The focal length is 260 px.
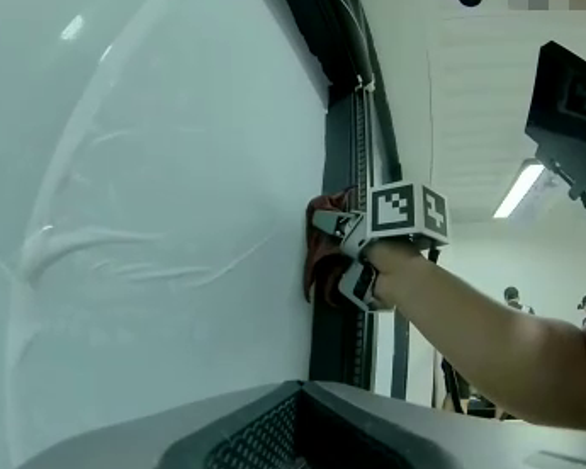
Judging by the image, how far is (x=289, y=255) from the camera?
1.210 ft

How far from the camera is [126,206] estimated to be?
160 mm

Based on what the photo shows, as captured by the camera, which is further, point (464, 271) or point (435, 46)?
point (464, 271)

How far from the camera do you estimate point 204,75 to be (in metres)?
0.235

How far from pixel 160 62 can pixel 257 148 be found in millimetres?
150

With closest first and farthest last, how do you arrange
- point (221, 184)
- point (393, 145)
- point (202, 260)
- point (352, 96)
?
point (202, 260), point (221, 184), point (352, 96), point (393, 145)

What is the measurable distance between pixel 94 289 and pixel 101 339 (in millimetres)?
31

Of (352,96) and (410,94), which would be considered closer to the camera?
(352,96)

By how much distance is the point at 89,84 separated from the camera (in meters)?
0.134

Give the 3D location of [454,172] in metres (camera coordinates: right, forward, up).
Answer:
(1.817, 2.603, 0.737)

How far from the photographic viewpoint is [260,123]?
0.326m

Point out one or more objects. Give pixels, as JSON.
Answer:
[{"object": "glass", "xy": [12, 167]}]

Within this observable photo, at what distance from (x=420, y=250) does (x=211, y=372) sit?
262 millimetres

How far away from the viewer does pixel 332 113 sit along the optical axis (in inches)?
22.50

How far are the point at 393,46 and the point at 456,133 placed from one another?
1172 millimetres

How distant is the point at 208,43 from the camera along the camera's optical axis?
0.239 metres

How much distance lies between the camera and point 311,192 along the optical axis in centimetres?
46.3

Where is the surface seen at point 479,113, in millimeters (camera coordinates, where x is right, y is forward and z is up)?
(1551, 1785, 1061)
